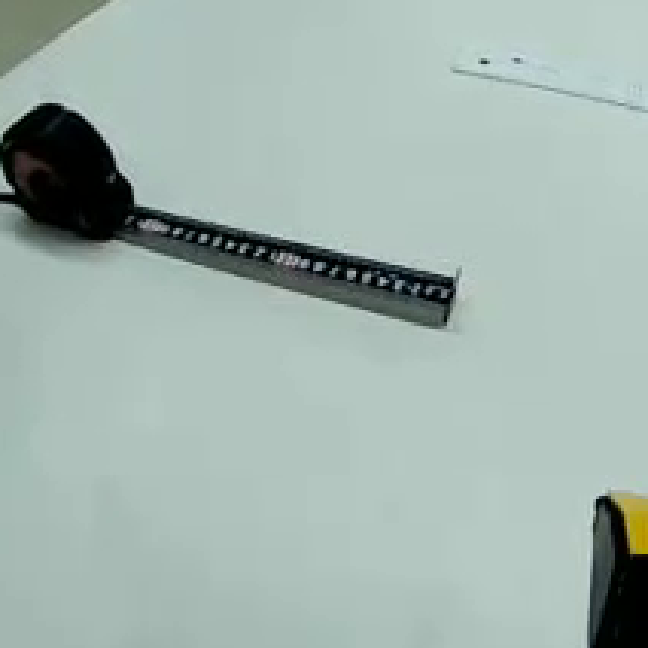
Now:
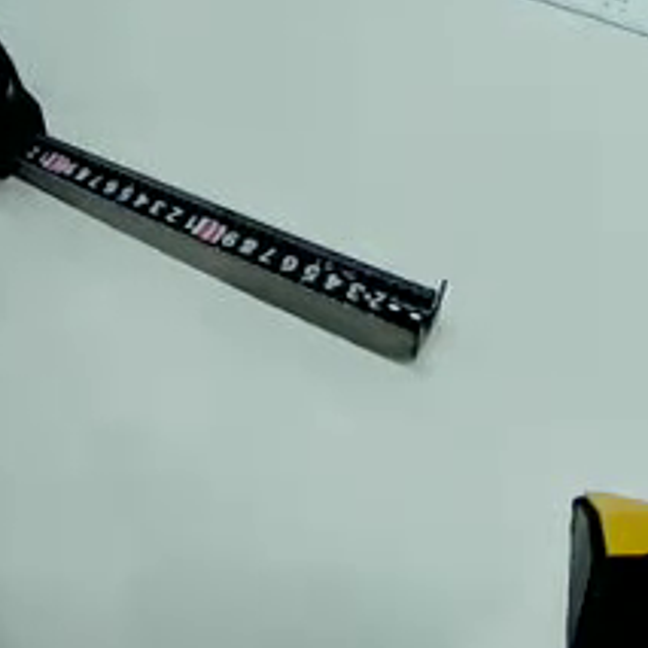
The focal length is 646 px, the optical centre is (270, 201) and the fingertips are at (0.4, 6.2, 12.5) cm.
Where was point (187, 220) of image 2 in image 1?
[269, 255]
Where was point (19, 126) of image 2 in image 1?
[117, 200]
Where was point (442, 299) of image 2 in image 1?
[459, 282]
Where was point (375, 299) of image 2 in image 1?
[415, 287]
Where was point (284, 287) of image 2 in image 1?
[348, 291]
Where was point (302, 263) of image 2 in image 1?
[359, 272]
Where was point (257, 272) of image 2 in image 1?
[327, 283]
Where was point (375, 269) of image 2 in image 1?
[411, 269]
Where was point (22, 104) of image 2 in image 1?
[118, 183]
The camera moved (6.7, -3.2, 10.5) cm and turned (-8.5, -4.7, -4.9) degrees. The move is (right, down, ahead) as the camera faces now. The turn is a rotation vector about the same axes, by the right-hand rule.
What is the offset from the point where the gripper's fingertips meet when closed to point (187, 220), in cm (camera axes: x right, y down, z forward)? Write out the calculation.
Same point in image 1: (269, 255)
Lens distortion: small
Corrected for the turn = (269, 255) rotated by (8.5, 4.7, 4.9) degrees = (322, 161)
Disparity in x = 322 − 187 = 135 px
Pixels from centre = 322 − 270 = 52 px
Depth = (focal length × move right − pixels from centre × move ahead) / disparity = (646 × 6.7 − 52 × 10.5) / 135 = (4328.2 − 546) / 135 = 3782.2 / 135 = 28.0 cm
Right of the camera = (x − centre x) × depth / focal length = (187 − 270) × 28.0 / 646 = -3.6 cm
Down from the camera = (y − centre y) × depth / focal length = (220 − 201) × 28.0 / 646 = 0.8 cm
From the fingertips = (right, down, depth) − fingertips = (-3.6, 0.8, 28.0) − (0.4, 6.2, 12.5) = (-4.0, -5.4, 15.5) cm
Would closing now pinch that exact spot? no
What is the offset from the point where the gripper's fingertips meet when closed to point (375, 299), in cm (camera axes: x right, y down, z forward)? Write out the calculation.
Same point in image 1: (415, 287)
Lens distortion: small
Corrected for the turn = (415, 287) rotated by (8.5, 4.7, 4.9) degrees = (466, 206)
Disparity in y = 206 − 299 = -93 px
Pixels from centre = 206 − 201 = 5 px
Depth = (focal length × move down − pixels from centre × move ahead) / disparity = (646 × (-3.2) − 5 × 10.5) / (-93) = (-2067.2 − 52.5) / (-93) = -2119.7 / (-93) = 22.8 cm
Right of the camera = (x − centre x) × depth / focal length = (375 − 270) × 22.8 / 646 = 3.7 cm
Down from the camera = (y − centre y) × depth / focal length = (299 − 201) × 22.8 / 646 = 3.5 cm
From the fingertips = (right, down, depth) − fingertips = (3.7, 3.5, 22.8) − (0.4, 6.2, 12.5) = (3.3, -2.7, 10.3) cm
Would closing now pinch that exact spot? no
